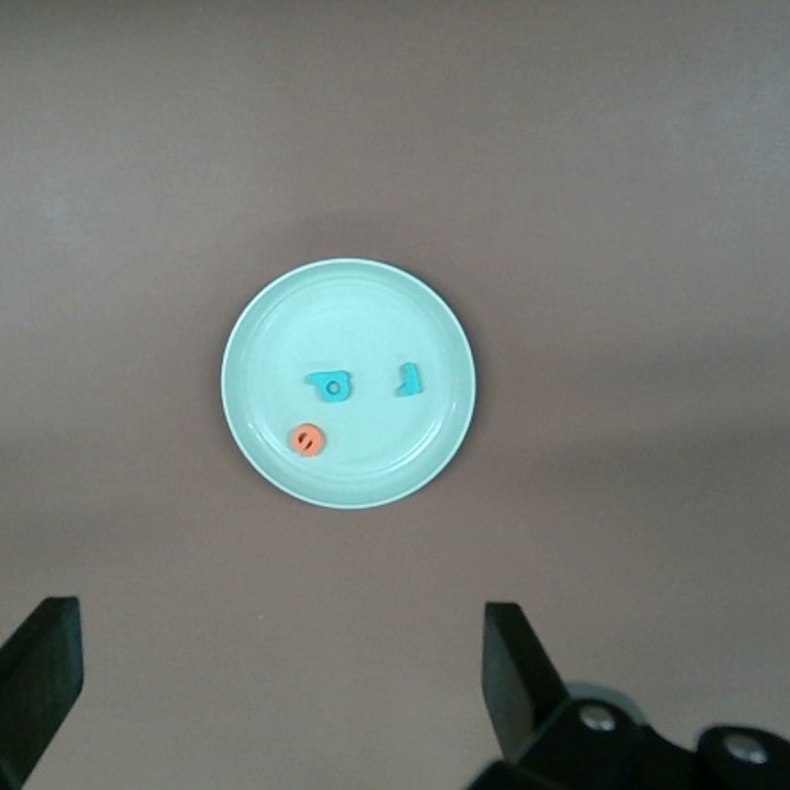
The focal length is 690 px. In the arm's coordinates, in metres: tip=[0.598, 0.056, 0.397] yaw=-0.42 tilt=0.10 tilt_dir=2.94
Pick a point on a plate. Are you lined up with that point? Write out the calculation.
Plate: at (348, 381)
Going straight down, the gripper lands at: (362, 374)
Gap right in the picture ≈ -0.012 m
Gap up in the picture ≈ -0.005 m
Picture right, in the arm's axes = (cos(yaw), sin(yaw)) = (cos(-0.42), sin(-0.42)) = (0.913, -0.408)
Picture up, in the arm's axes = (-sin(yaw), cos(yaw)) = (0.408, 0.913)
Move = gap right × picture right + gap up × picture up = -0.012 × (0.913, -0.408) + (-0.005) × (0.408, 0.913) = (-0.013, 0.000) m
Goal = tip + move = (0.598, 0.056) + (-0.013, 0.000) = (0.585, 0.056) m
Length of the move = √((-0.013)² + 0.000²) = 0.013 m
Lined up (within 0.02 m)? 0.013 < 0.02, so yes
